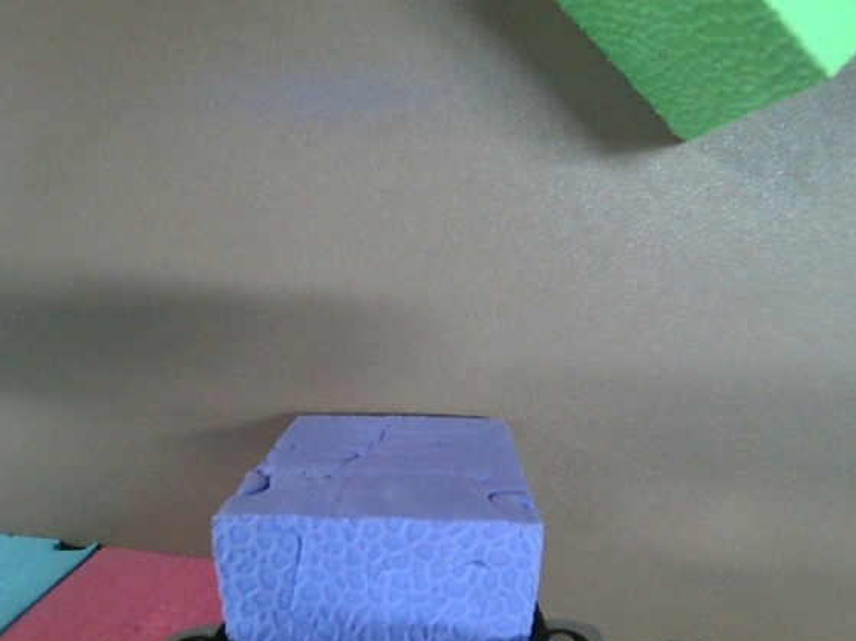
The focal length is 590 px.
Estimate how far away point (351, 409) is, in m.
0.174
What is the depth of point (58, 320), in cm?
17.1
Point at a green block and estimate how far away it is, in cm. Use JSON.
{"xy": [709, 61], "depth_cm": 12.0}
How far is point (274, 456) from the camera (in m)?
0.133
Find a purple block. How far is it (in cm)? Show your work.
Location: (378, 543)
Edge pixels: (219, 574), (538, 574)
Apparent size = 538 - 219 = 319 px
Actual size ≈ 5.7 cm
Depth = focal length · actual size / apparent size = 590 · 5.7 / 319 = 10.5 cm
